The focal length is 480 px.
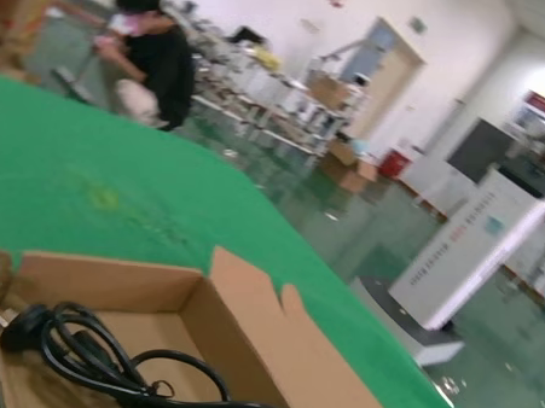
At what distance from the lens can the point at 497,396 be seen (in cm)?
292.4

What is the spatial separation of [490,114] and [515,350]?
3.747 m

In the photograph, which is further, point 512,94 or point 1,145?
point 512,94

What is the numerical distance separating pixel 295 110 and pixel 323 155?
0.661 metres

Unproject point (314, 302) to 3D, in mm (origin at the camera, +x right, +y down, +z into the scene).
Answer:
(62, 144, 687)

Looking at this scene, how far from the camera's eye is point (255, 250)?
0.720 m

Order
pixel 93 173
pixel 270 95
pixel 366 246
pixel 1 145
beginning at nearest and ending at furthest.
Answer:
pixel 1 145, pixel 93 173, pixel 366 246, pixel 270 95

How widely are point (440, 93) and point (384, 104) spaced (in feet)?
2.767

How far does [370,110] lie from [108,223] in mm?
6179

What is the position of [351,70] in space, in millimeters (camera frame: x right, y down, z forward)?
(976, -1654, 5970)

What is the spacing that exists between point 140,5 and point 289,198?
6.423 ft

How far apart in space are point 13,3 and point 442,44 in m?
5.757

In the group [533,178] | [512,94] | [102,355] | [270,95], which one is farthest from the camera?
[512,94]

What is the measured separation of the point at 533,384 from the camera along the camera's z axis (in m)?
3.481

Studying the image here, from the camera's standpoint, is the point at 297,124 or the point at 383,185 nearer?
the point at 297,124

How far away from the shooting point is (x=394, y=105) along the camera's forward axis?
6.483m

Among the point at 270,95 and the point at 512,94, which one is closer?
the point at 270,95

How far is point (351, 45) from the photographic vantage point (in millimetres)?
5814

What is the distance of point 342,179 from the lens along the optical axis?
553.2cm

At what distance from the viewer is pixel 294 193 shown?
4.158 meters

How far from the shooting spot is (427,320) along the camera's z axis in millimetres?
2354

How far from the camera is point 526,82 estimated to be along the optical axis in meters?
6.320

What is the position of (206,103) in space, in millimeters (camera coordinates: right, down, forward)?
(-657, -994, 4754)
